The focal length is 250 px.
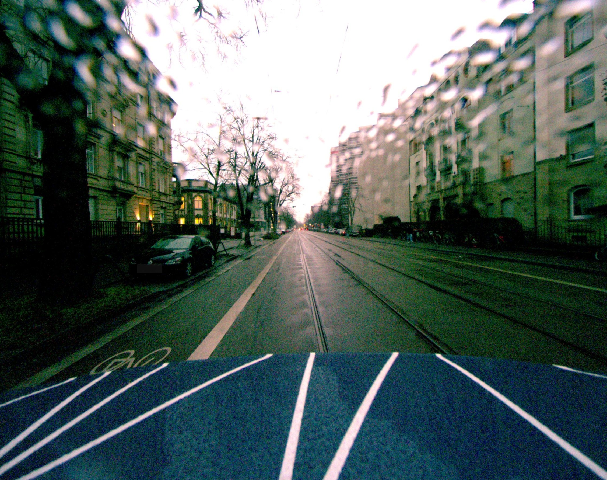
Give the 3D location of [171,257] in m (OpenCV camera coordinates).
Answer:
(-4.29, 0.56, 8.18)

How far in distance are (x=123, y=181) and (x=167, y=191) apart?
21.2 feet

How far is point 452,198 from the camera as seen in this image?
23497 millimetres

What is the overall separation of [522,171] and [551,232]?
17.0 ft

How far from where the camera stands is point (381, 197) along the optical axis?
167ft

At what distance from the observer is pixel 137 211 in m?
22.9

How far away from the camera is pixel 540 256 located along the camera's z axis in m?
11.1

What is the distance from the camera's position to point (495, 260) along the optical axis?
1092 centimetres

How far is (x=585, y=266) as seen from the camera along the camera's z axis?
8554 millimetres

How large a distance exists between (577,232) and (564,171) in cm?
402

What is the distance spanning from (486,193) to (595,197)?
8.20 metres

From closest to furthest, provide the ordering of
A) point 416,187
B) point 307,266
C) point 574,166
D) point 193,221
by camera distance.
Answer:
1. point 307,266
2. point 574,166
3. point 416,187
4. point 193,221

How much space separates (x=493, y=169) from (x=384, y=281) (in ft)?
68.8

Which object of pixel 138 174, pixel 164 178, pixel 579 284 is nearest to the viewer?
pixel 579 284

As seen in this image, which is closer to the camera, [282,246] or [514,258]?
[514,258]

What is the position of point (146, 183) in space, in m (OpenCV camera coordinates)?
(-15.29, -5.48, 24.29)

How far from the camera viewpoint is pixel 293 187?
52.9m

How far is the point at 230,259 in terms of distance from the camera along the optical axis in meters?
13.9

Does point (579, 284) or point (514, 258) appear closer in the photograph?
point (579, 284)

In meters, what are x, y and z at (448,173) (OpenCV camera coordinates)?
(16.28, -7.44, 26.60)

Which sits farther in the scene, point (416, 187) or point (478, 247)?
point (416, 187)

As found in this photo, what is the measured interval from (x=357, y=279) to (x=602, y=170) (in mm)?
17048

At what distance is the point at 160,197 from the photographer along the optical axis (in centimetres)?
2631
